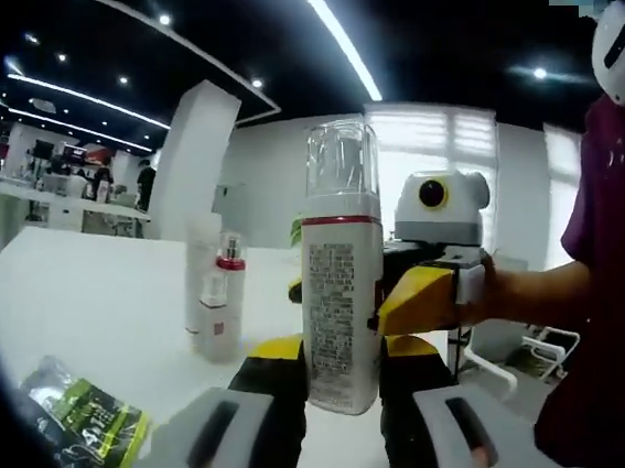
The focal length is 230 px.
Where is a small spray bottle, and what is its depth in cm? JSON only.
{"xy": [343, 240], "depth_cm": 8.5}
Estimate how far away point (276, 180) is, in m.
3.089
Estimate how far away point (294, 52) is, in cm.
200.3
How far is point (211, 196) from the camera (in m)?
2.572
